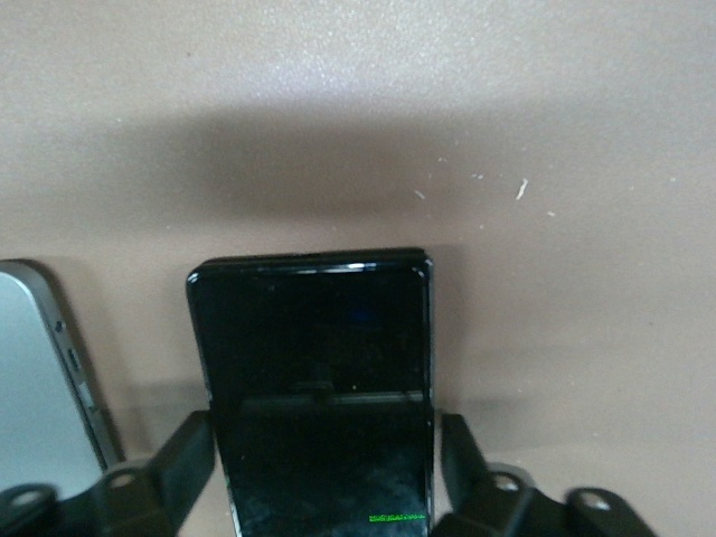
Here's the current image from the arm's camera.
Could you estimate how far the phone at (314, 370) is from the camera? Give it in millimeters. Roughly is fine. approximately 128 mm
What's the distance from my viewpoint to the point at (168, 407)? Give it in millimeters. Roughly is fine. approximately 148 mm
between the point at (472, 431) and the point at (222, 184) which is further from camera the point at (472, 431)
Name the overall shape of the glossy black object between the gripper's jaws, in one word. Rectangular
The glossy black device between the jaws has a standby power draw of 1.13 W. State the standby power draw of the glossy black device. 1.13 W
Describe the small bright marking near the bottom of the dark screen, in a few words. A thin green strip
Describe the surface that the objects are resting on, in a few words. A plain beige-brown surface
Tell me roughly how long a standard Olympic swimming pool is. A standard Olympic swimming pool is 50 metres long.
